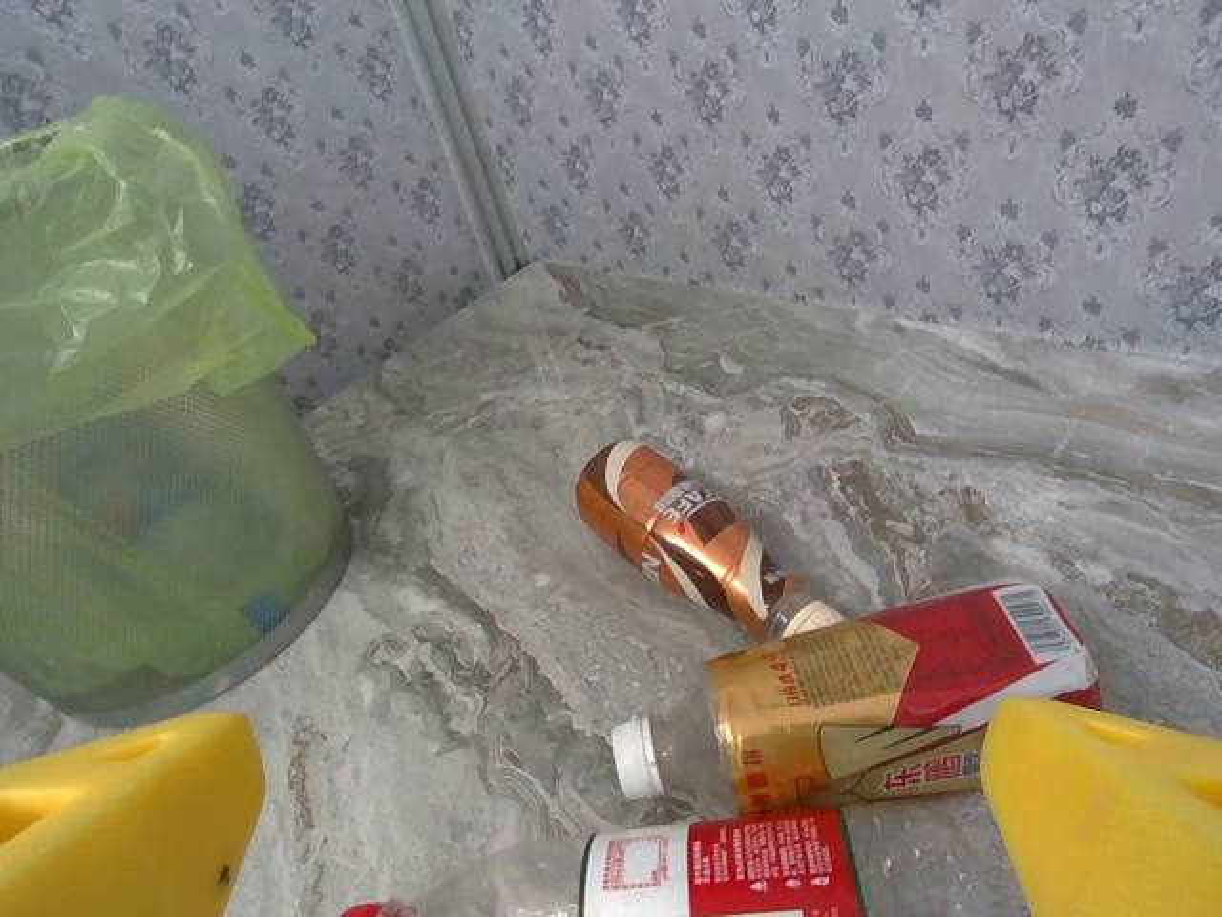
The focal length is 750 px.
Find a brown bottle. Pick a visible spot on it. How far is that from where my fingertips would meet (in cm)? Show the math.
Where the fingertips would meet: at (621, 741), depth ≈ 9.3 cm
Brown bottle: at (663, 520), depth ≈ 38.5 cm
Forward = object depth - fingertip depth = 38.5 - 9.3 = 29.2 cm
Right of the fingertips ≈ 2.5 cm
Down from the fingertips ≈ -0.4 cm
Straight-line distance = sqrt(forward^2 + right^2 + down^2) = sqrt(29.2^2 + 2.5^2 + (-0.4)^2) = 29.3 cm
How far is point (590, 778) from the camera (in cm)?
34.4
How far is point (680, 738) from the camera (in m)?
0.296
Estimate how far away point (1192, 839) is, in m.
0.061
